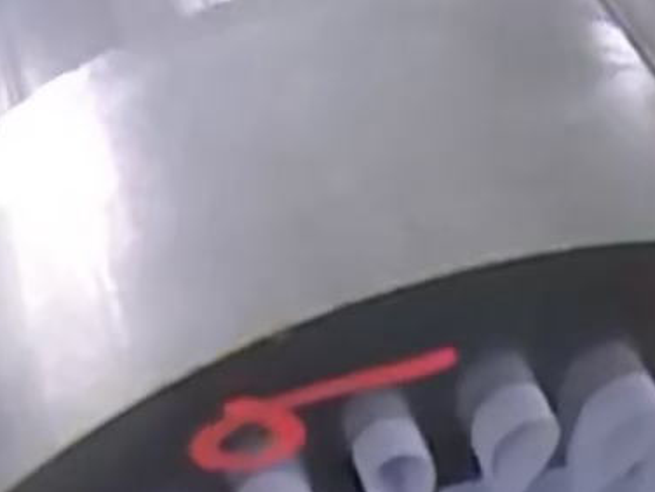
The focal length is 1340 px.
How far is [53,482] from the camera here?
14.2cm

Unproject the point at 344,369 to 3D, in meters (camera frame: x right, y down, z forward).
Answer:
(0.002, 0.013, 0.140)

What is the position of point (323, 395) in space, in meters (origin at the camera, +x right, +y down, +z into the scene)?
(0.000, 0.016, 0.141)

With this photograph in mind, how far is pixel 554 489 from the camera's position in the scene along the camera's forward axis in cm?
16.4

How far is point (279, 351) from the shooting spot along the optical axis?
0.439 feet

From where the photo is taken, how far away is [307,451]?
148mm

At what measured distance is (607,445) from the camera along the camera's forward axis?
0.16 m

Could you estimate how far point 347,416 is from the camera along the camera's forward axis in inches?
5.78

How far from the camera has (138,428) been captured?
5.39 inches

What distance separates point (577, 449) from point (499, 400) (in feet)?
0.05

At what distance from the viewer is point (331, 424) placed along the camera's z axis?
14.6 cm

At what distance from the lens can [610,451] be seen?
0.16 meters

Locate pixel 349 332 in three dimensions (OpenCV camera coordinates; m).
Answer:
(0.002, 0.009, 0.135)
